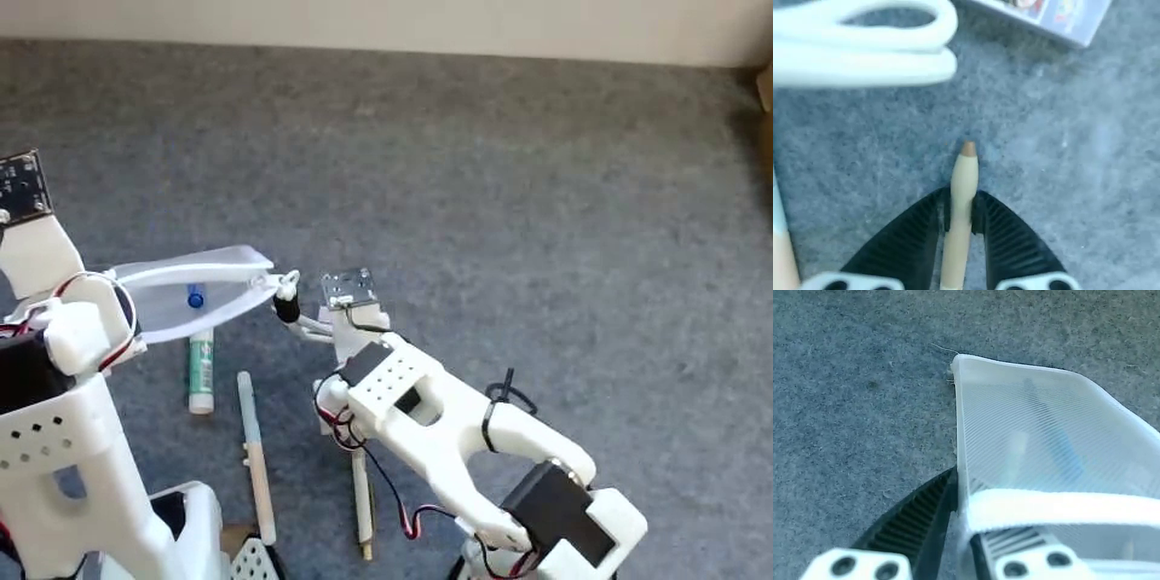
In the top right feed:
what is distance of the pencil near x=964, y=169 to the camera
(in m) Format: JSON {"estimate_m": 0.114}
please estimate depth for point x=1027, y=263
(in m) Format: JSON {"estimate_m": 0.085}
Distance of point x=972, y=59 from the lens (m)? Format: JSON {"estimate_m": 0.103}
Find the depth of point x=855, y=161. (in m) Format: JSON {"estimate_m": 0.119}
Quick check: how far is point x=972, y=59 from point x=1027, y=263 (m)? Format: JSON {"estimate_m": 0.074}
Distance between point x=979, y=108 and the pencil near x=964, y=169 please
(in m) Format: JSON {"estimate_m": 0.026}
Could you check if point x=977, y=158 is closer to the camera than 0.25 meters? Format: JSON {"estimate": true}
